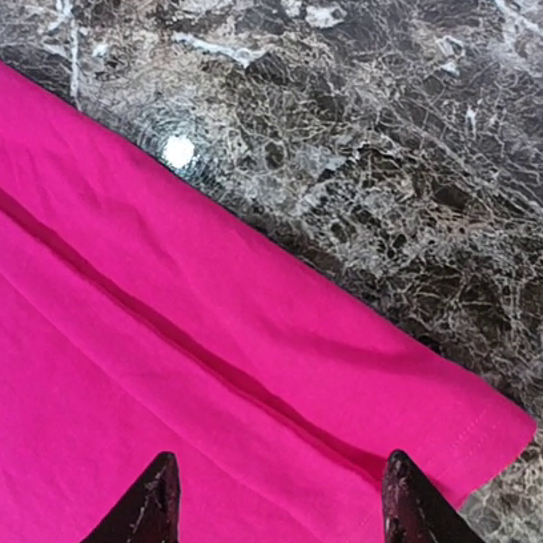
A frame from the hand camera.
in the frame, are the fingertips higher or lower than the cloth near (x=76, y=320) lower
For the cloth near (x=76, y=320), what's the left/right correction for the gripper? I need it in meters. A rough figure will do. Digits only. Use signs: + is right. -0.09
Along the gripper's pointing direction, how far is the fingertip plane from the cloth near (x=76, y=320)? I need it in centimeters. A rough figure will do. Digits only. 9
